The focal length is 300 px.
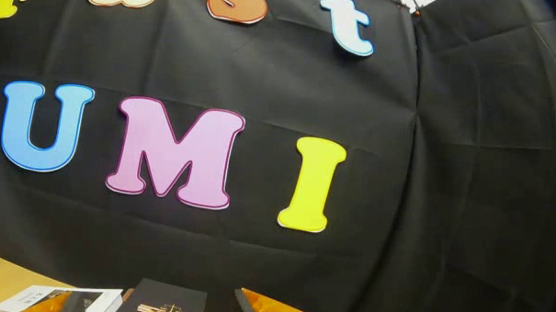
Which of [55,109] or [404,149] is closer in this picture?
[55,109]

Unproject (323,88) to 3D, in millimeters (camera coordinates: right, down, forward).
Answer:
(154, -234, 915)

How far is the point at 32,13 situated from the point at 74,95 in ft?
1.401

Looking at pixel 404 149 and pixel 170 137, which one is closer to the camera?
pixel 170 137

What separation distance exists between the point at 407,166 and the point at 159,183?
824mm

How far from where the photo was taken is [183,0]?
0.800 meters

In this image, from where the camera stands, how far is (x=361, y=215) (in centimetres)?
94.2

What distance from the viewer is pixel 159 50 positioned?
77.3cm

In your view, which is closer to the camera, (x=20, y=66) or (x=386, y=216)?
(x=20, y=66)

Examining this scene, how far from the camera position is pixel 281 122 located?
868 mm

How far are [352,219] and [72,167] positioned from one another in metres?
0.868

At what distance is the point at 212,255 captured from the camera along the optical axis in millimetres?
801

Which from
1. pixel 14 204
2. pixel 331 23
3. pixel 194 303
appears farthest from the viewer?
pixel 331 23

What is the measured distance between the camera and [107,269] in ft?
2.319

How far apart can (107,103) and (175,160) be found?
27.1 cm

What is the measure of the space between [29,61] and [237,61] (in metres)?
0.652

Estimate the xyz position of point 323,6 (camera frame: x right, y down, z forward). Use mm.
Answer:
(210, -589, 947)

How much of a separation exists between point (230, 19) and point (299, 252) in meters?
0.832

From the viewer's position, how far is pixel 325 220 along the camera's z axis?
90.3 centimetres

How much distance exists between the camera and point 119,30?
2.433 feet

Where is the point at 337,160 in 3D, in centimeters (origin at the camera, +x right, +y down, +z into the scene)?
(18.6, 1.2, 91.8)

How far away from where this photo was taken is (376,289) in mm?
947

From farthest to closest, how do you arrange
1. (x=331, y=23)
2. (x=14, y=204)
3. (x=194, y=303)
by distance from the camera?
(x=331, y=23)
(x=14, y=204)
(x=194, y=303)
